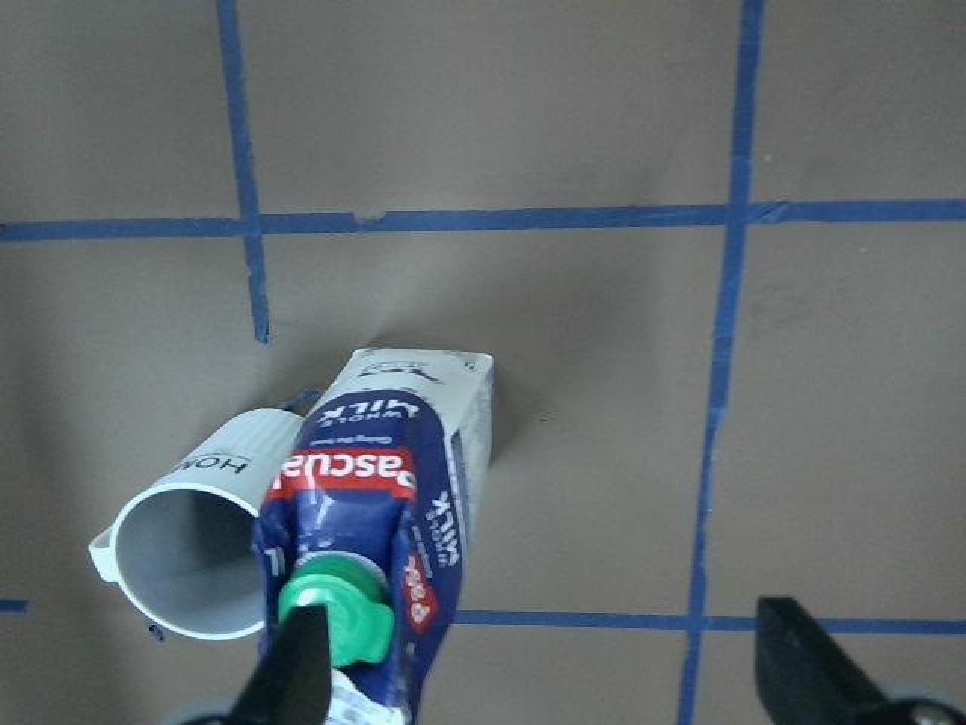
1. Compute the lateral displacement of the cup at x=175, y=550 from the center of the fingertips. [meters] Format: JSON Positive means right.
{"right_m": -0.170}
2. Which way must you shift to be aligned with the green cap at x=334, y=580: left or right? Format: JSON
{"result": "left"}
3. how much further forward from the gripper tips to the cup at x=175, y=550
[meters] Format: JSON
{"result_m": 0.190}
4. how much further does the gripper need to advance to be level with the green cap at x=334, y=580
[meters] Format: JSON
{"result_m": 0.036}
